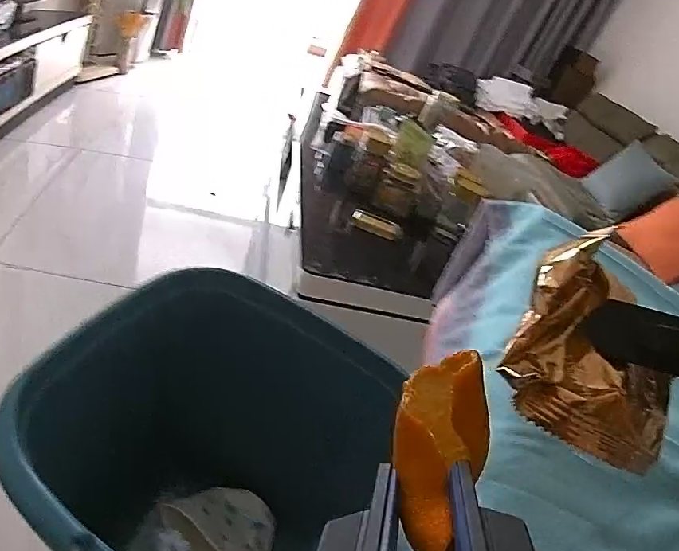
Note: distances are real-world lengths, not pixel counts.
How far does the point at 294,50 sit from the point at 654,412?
3994 millimetres

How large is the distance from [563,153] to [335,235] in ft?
6.577

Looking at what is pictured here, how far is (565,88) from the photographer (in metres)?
3.138

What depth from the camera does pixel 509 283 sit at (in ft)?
1.062

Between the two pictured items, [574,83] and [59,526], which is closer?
[59,526]

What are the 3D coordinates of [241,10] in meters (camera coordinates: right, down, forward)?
(-0.841, -2.094, 3.398)

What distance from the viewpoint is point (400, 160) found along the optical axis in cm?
117.7

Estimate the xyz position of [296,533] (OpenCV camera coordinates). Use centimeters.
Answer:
(-3.6, 18.0, 31.3)

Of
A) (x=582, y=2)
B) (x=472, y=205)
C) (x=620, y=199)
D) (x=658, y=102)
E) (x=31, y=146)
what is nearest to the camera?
(x=472, y=205)

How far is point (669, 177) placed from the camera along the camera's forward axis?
1.903 m

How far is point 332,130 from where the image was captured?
55.70 inches

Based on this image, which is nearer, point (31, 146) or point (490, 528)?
point (490, 528)

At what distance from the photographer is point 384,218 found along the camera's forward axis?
1021 mm

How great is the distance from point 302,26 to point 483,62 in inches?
56.35

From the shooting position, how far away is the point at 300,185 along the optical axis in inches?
43.56

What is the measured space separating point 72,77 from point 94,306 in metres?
1.852

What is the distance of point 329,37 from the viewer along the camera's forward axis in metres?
3.530

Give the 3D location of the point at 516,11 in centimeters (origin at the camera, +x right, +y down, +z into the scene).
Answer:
(123.6, -207.9, 317.3)

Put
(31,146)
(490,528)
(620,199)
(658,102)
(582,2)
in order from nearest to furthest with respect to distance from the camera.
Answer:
(490,528) → (31,146) → (620,199) → (658,102) → (582,2)

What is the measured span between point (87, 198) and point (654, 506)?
5.724ft

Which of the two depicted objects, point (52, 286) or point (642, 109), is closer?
point (52, 286)

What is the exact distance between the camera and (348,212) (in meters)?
1.046

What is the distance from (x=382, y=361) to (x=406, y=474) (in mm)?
171
